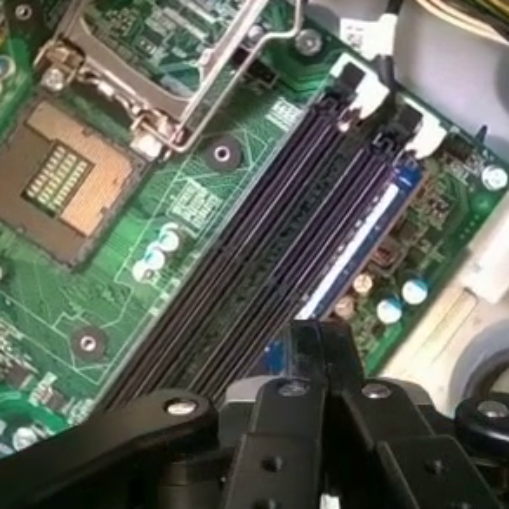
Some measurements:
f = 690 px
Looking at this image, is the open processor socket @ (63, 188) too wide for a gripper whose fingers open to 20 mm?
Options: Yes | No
Yes
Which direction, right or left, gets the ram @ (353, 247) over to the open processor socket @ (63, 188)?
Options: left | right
left
